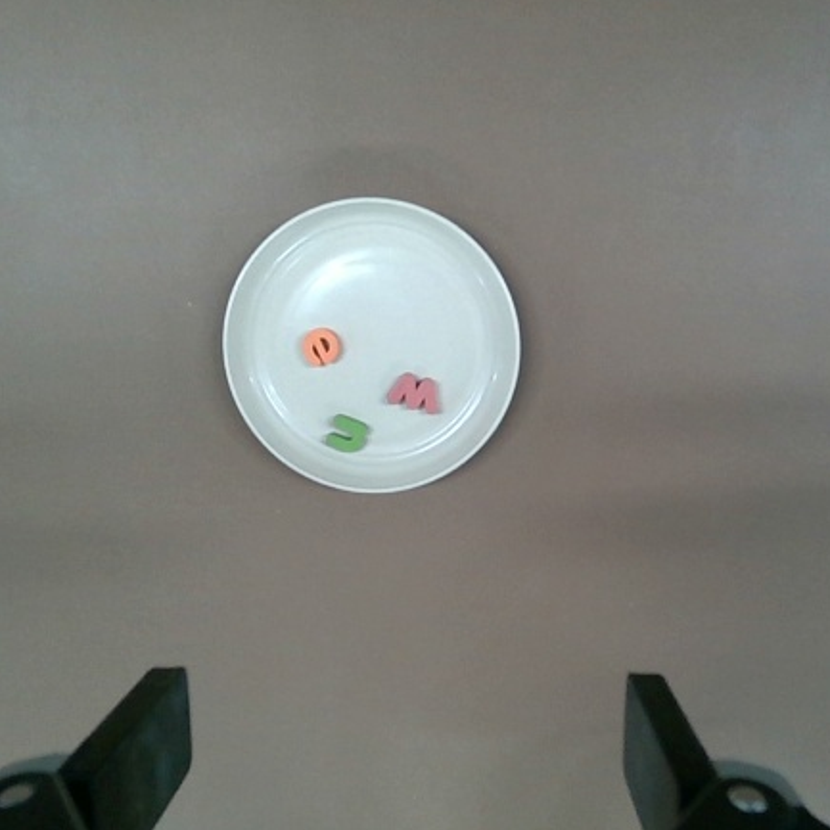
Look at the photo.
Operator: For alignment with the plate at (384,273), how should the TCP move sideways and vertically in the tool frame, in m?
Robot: left: 0.039m, up: 0.119m
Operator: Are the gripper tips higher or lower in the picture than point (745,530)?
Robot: lower
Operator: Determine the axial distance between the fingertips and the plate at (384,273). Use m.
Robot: 0.359m
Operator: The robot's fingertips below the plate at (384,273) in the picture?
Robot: yes
